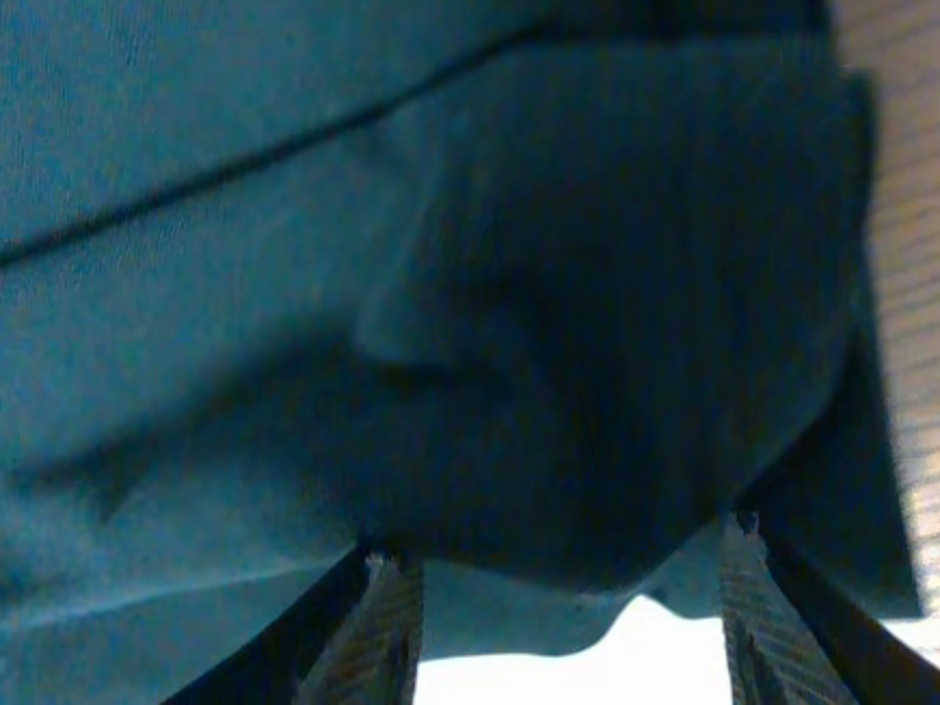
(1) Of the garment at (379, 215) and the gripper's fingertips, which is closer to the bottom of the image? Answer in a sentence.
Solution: The gripper's fingertips are nearer the bottom of the image than the garment at (379, 215).
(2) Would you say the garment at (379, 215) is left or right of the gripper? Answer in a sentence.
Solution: To bring the tool in line with the garment at (379, 215), nudge it left.
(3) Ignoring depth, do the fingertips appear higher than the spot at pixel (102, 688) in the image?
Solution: Yes.
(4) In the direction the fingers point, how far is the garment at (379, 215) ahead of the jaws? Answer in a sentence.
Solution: The axial distance from the jaws to the garment at (379, 215) is 44 millimeters.
